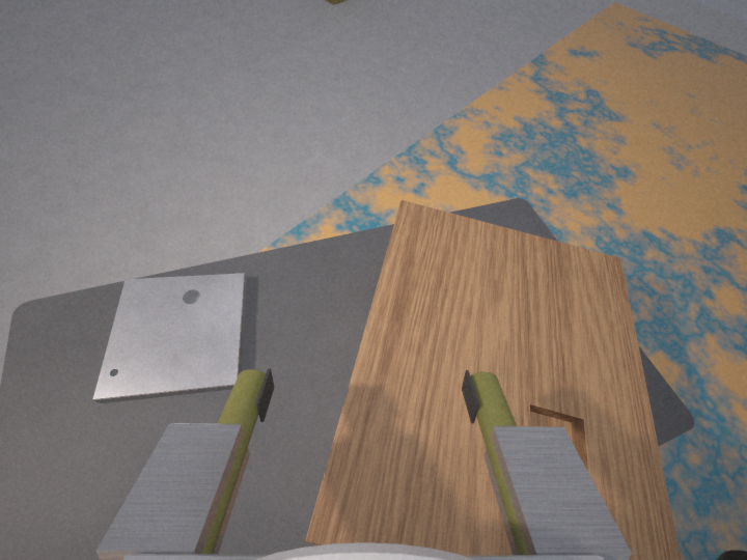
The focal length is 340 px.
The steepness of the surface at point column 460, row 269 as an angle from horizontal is 0°.
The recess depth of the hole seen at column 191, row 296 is 7 millimetres.
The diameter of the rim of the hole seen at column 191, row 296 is 11 millimetres.
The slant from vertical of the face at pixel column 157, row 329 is 90°.
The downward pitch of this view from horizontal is 58°.
